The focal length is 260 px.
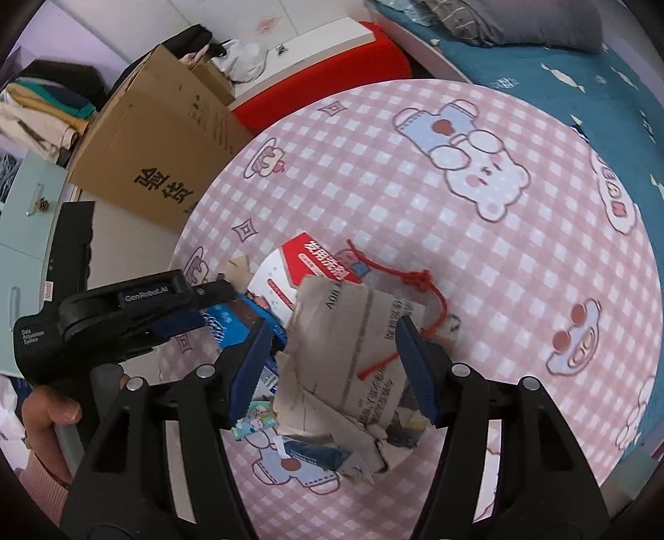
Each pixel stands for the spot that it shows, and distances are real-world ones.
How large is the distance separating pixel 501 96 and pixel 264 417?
1.197ft

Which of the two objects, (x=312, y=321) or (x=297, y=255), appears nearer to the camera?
(x=312, y=321)

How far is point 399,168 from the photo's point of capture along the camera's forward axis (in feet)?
0.652

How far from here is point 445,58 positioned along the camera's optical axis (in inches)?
22.59

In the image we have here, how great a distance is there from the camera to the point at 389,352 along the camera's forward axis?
0.144m

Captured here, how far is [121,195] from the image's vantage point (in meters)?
0.634

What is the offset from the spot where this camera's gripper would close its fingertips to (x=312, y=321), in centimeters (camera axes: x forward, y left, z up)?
(1.9, 1.4, -0.2)

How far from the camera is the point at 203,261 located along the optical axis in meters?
0.247

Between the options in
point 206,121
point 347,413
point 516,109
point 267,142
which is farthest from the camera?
point 206,121

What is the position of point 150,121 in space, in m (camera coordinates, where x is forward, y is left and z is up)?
(0.466, 0.473, 0.348)

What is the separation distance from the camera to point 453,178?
18.1 cm

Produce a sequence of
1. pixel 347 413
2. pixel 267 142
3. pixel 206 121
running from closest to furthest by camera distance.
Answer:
1. pixel 347 413
2. pixel 267 142
3. pixel 206 121

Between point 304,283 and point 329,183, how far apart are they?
103 mm

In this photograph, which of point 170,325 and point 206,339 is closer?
point 170,325

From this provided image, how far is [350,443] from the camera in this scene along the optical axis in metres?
0.126

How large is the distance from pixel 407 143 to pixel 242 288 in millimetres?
196

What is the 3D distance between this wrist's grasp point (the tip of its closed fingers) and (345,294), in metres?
0.025

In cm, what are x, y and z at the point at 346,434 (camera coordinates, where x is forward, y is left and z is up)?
(13.1, -0.8, -11.1)

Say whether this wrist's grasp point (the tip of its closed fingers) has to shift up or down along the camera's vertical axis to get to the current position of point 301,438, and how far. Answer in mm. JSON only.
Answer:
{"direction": "down", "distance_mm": 100}

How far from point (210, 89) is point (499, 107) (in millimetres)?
1029

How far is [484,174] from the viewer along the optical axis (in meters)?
0.173

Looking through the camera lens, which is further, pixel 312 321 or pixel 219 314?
pixel 219 314

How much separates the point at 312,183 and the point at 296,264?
8.0 cm

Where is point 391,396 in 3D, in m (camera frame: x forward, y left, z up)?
(0.141, -0.036, -0.088)

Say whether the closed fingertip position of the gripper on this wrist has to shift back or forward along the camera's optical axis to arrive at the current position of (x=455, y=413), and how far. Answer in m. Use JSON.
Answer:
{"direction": "back", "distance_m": 0.072}

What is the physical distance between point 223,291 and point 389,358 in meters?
0.128

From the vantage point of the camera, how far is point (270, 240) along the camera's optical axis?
8.79 inches
